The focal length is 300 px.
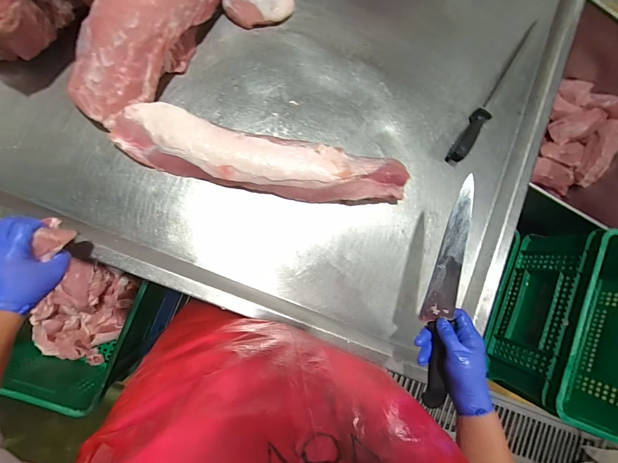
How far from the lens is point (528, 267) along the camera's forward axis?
997 millimetres

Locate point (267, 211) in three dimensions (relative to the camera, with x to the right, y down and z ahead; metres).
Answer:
(-0.083, -0.039, 0.594)

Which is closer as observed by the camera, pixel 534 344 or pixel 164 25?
pixel 164 25

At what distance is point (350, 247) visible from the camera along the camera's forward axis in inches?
23.45

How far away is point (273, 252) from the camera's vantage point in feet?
1.918

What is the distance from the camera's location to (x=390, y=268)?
0.601 meters

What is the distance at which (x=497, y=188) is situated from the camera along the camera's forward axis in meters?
0.628

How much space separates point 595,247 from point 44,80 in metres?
1.307

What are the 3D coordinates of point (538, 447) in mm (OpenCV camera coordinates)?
(1237, 1169, 1616)

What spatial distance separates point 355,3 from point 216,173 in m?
0.470

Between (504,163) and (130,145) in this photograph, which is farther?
(504,163)

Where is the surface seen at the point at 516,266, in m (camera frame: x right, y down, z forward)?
(0.707, 0.121, 1.023)

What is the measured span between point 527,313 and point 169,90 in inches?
44.66

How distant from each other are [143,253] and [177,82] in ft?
1.094

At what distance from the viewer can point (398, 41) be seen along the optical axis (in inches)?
25.66

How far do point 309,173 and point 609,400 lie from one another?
1.194 m

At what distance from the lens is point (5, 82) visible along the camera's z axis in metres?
0.539

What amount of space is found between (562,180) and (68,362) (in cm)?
188.7

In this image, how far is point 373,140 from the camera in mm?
624

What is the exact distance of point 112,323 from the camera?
1004mm

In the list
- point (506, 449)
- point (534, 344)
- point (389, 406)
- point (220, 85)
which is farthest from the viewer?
point (534, 344)

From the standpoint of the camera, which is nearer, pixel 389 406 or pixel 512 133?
pixel 389 406

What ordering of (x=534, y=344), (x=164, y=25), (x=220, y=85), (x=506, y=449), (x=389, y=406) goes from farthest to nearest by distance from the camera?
1. (x=534, y=344)
2. (x=220, y=85)
3. (x=164, y=25)
4. (x=506, y=449)
5. (x=389, y=406)
